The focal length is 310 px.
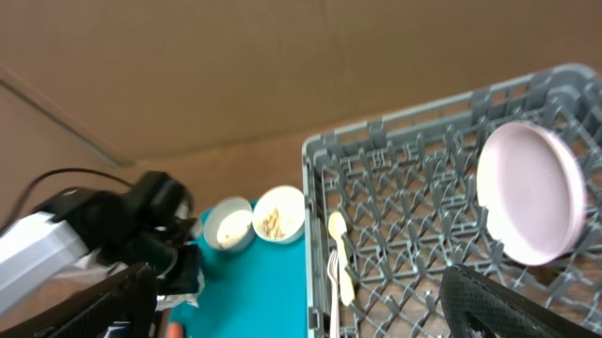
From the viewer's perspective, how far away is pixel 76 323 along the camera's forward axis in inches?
2.44

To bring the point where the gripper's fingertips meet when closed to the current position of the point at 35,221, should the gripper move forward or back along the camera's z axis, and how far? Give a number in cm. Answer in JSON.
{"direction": "forward", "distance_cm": 21.6}

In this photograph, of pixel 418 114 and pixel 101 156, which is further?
pixel 101 156

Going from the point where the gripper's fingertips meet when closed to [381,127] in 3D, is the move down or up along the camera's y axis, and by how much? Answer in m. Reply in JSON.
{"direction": "up", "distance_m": 0.113}

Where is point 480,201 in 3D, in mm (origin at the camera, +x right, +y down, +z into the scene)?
(280, 52, 467)

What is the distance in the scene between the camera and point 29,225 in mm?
306

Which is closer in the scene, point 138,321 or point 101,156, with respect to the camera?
point 138,321

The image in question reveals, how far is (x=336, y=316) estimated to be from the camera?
47.4cm

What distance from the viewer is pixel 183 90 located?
75.1 centimetres

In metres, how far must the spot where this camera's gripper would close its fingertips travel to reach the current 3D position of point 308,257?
0.40

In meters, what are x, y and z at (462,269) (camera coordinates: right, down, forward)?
(0.046, 0.029, 0.086)

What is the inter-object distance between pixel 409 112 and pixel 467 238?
0.789 feet

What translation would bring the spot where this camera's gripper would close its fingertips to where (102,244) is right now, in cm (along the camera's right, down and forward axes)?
(-22.4, 5.3, 25.1)

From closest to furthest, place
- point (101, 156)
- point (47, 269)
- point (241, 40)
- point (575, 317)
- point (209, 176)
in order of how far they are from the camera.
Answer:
1. point (47, 269)
2. point (575, 317)
3. point (241, 40)
4. point (209, 176)
5. point (101, 156)

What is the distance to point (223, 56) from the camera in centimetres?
65.8

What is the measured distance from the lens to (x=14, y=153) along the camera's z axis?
840 millimetres

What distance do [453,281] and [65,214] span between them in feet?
1.20

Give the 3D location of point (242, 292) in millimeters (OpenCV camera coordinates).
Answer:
(-110, 245, 595)

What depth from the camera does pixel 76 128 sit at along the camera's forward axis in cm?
92.9

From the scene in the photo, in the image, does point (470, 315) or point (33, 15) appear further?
point (33, 15)

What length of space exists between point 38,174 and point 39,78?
0.944 feet

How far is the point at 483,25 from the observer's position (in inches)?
21.41

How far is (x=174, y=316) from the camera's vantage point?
2.041ft

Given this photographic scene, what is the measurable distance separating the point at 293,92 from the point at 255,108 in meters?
0.12

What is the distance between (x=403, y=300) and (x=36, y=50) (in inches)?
37.11

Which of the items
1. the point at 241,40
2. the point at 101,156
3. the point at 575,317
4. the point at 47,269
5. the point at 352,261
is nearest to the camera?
the point at 47,269

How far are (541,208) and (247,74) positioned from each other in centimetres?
58.2
